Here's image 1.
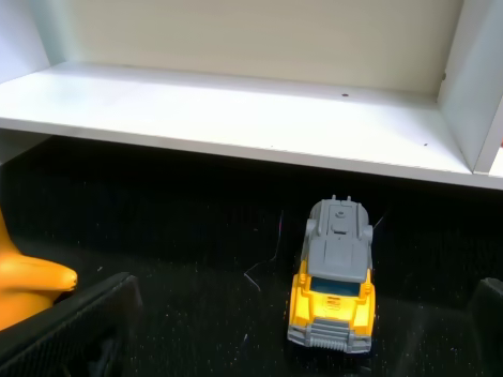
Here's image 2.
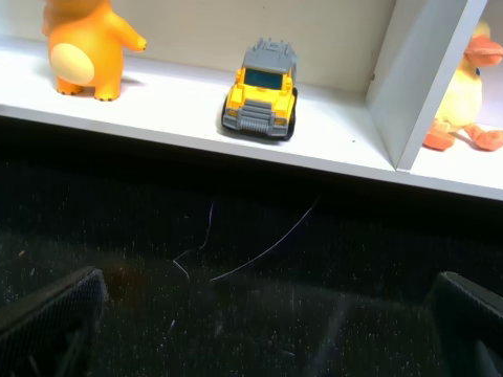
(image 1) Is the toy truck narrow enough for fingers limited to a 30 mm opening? no
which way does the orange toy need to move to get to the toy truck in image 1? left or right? right
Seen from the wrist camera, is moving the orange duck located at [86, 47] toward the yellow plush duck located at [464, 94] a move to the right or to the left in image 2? right
